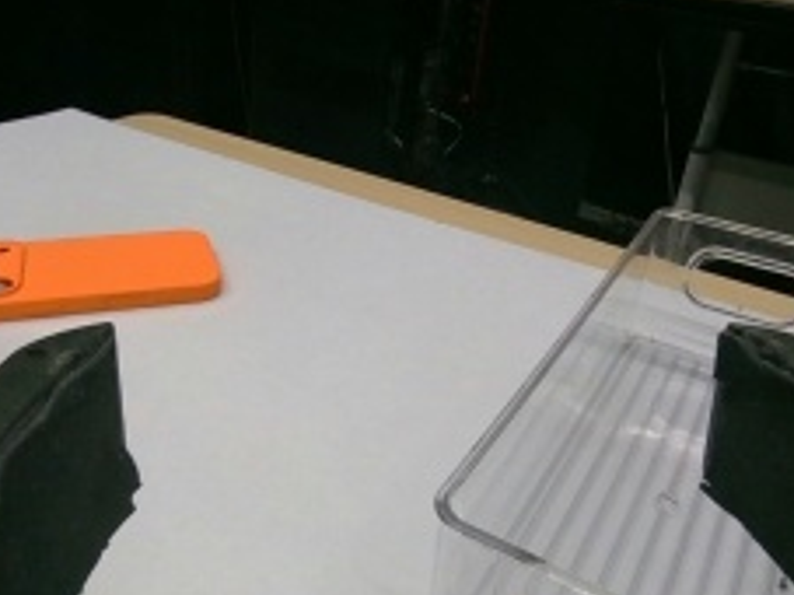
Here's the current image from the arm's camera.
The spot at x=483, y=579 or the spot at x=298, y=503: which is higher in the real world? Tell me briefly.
It's the spot at x=483, y=579.

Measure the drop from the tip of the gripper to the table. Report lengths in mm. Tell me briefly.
The drop is 145 mm.

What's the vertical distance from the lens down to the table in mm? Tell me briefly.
The camera is at 206 mm.

